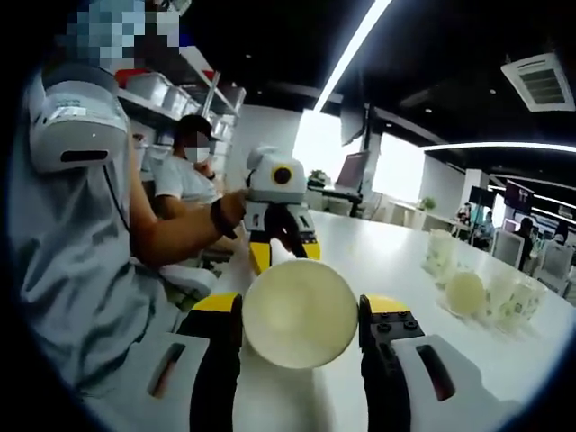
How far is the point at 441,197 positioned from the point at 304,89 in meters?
4.946

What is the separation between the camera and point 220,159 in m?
3.417

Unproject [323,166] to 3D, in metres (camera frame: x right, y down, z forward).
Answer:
(0.676, -1.114, 4.846)

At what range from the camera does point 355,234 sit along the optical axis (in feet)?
1.953

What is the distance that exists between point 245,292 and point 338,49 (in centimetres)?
320.1

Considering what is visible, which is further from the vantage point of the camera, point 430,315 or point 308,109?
point 308,109

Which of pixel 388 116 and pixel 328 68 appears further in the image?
pixel 388 116

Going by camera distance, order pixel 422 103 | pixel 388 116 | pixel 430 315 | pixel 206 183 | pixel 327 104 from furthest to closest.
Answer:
pixel 327 104, pixel 388 116, pixel 422 103, pixel 206 183, pixel 430 315

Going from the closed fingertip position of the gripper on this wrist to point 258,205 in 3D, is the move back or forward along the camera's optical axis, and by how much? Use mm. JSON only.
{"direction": "forward", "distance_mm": 125}

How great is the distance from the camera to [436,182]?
4.647 meters

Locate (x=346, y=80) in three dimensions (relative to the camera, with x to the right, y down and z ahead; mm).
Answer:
(929, -2478, 2964)

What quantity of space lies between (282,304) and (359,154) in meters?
1.072

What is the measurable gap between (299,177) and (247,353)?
214 mm

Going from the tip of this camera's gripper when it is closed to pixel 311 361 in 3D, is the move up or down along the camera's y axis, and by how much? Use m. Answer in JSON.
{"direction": "down", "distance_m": 0.023}

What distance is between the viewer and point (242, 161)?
4707 millimetres

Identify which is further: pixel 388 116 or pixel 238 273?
pixel 388 116

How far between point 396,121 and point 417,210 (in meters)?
2.170

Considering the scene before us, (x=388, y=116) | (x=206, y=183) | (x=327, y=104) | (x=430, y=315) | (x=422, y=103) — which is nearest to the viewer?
(x=430, y=315)

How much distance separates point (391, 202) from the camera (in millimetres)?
4671

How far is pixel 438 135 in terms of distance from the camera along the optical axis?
11.912ft

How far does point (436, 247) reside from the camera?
0.353 metres

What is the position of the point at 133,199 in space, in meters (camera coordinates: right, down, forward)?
(-0.335, -0.021, 0.282)

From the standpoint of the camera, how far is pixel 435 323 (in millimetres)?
183

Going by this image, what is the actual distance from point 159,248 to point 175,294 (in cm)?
10.8

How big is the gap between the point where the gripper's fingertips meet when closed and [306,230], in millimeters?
103

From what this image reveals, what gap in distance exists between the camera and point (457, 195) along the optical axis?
4.499 m

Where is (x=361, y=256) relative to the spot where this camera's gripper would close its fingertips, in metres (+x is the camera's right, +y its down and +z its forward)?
(0.136, 0.053, 0.287)
